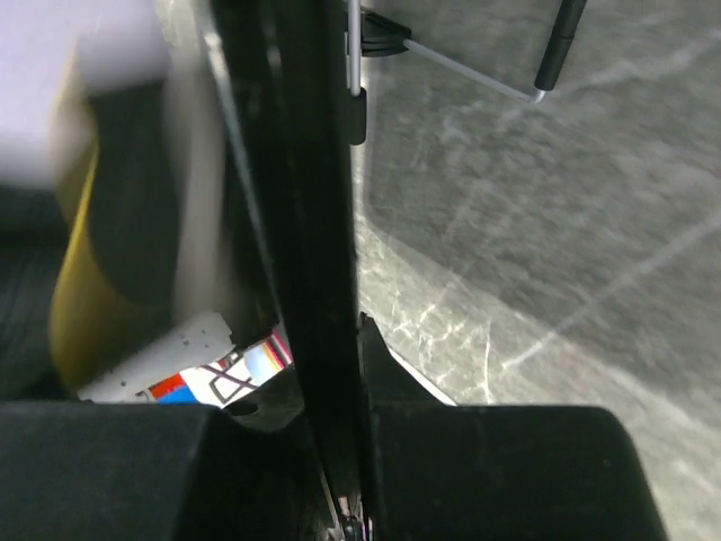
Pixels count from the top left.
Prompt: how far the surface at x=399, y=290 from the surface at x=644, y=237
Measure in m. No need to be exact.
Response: 0.25 m.

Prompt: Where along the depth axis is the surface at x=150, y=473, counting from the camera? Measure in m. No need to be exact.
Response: 0.03 m.

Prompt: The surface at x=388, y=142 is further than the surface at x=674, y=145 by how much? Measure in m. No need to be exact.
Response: 0.15 m.

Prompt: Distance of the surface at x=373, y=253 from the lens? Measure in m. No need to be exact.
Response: 0.45 m.

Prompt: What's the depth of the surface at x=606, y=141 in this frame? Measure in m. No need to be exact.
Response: 0.22 m.

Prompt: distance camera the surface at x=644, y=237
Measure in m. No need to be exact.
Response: 0.23 m.

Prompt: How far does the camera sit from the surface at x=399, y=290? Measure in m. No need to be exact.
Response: 0.45 m.

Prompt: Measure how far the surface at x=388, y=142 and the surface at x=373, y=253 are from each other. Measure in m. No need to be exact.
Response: 0.13 m.

